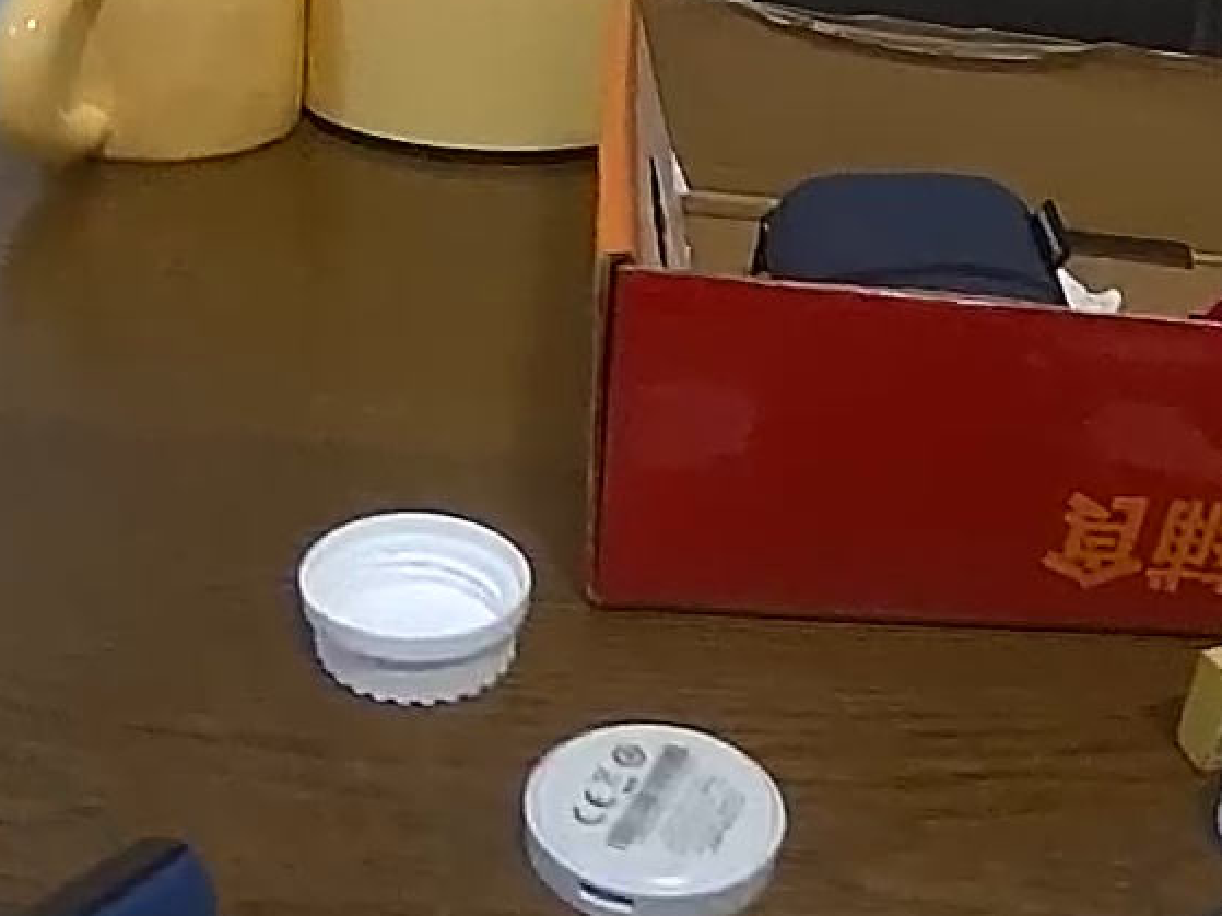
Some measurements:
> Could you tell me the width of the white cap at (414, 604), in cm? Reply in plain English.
The width of the white cap at (414, 604) is 4 centimetres.
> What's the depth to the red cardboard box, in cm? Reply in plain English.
Relative to the camera, the red cardboard box sits at a depth of 29 centimetres.
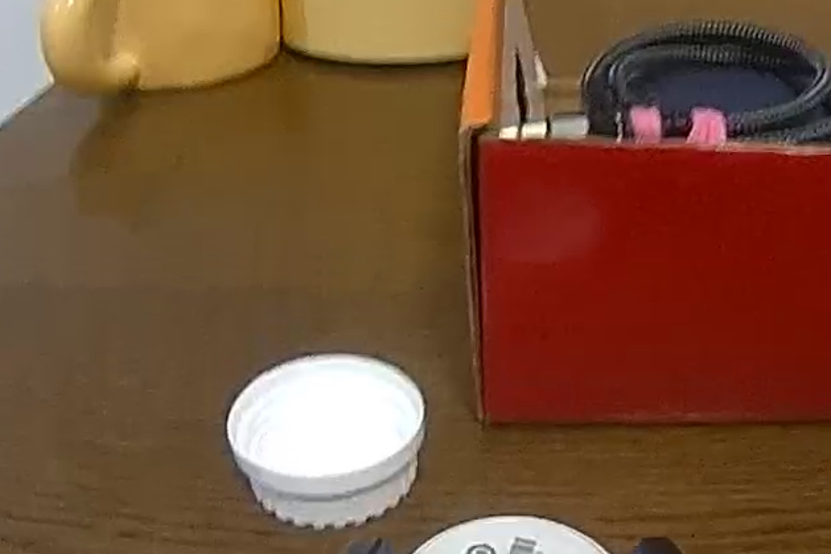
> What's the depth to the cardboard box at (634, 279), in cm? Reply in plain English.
Relative to the camera, the cardboard box at (634, 279) sits at a depth of 20 centimetres.
